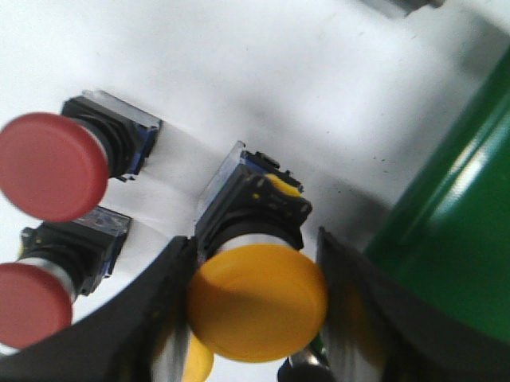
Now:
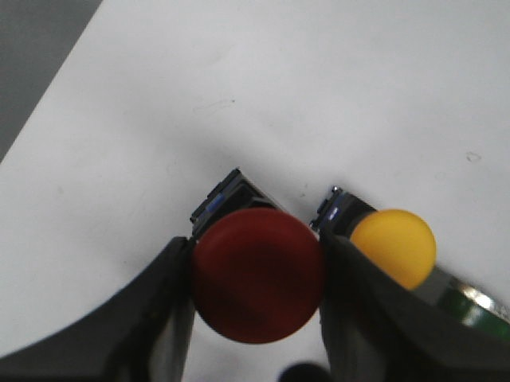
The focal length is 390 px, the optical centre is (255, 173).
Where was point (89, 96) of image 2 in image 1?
out of view
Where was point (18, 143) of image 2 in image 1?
out of view
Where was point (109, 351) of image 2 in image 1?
on the gripper
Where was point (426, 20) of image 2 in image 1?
out of view
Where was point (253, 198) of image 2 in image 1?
moved
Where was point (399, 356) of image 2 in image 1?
on the gripper
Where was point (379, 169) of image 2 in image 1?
out of view
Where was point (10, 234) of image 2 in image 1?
out of view
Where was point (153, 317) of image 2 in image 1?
on the gripper
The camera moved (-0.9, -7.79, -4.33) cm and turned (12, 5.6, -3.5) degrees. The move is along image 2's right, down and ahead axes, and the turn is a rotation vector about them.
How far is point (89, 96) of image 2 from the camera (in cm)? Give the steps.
In image 1: out of view, so can't triangulate
Estimated depth ≈ 22.7 cm
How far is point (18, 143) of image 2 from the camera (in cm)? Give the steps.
In image 1: out of view, so can't triangulate
Estimated depth ≈ 22.6 cm
